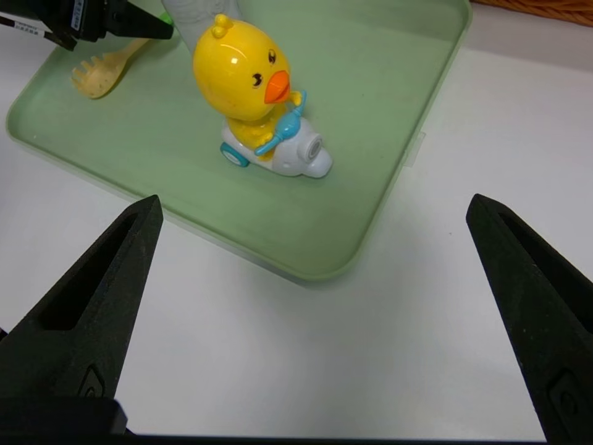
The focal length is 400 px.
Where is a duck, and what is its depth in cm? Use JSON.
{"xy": [241, 63], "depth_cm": 21.8}
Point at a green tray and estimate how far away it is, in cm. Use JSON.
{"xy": [370, 48], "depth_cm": 33.4}
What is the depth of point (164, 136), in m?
0.354
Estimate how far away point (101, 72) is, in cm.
38.4
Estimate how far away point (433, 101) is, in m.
0.303
